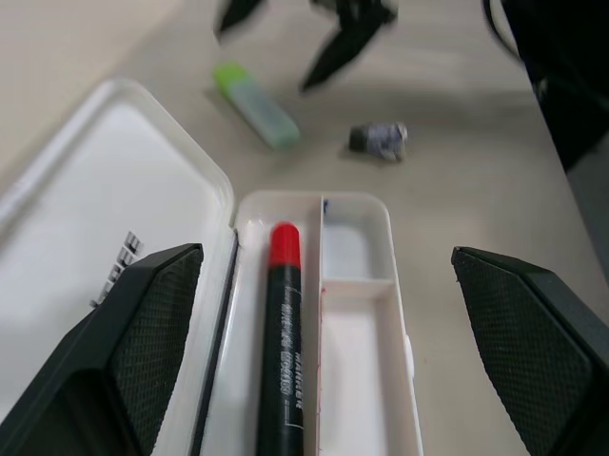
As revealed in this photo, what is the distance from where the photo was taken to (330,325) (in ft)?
0.603

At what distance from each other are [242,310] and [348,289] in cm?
5.5

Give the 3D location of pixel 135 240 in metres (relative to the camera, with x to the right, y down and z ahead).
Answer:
(-0.071, 0.005, 0.157)

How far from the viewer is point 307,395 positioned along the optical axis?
162 mm

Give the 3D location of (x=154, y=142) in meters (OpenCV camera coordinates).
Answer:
(-0.074, -0.043, 0.184)

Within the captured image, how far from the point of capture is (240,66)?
34.3 cm

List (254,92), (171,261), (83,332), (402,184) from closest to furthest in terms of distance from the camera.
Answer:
(83,332), (171,261), (402,184), (254,92)

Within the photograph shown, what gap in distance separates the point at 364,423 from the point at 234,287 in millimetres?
90

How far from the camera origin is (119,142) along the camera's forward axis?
16.4 centimetres

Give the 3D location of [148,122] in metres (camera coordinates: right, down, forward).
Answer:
(-0.076, -0.053, 0.183)

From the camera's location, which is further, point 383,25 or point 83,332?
point 383,25

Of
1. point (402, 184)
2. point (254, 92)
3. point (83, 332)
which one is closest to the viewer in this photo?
point (83, 332)

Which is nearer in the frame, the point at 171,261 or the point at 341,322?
the point at 171,261

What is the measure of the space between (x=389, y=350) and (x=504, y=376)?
97 millimetres

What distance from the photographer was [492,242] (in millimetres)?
219

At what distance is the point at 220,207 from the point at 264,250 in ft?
0.116

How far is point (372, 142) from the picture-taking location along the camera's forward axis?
0.870ft

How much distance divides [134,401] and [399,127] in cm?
24.6

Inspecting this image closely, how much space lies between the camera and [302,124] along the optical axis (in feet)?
0.956

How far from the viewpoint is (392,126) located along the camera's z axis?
0.267m

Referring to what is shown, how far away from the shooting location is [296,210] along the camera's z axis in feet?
0.741

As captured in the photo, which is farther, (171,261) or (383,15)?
(383,15)

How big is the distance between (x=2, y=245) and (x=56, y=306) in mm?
25
